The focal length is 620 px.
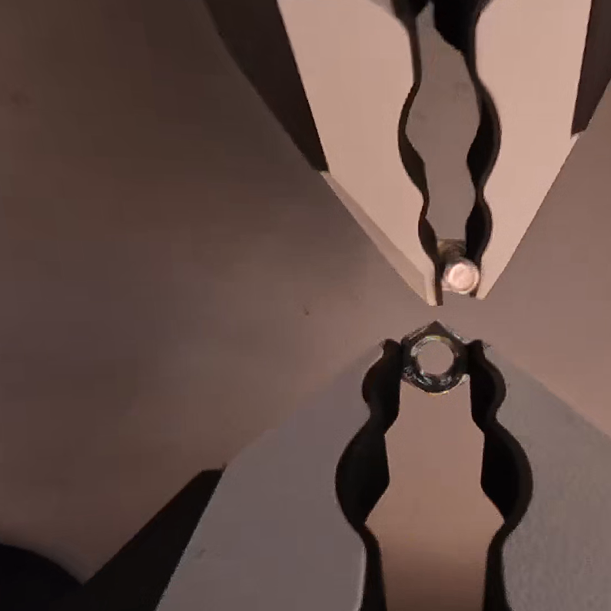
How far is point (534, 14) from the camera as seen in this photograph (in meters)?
0.13

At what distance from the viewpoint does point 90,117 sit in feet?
0.87

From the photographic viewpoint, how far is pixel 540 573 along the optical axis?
6.9cm

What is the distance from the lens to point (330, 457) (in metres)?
0.10

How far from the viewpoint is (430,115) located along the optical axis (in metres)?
0.27

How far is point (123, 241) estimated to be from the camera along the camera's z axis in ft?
0.86
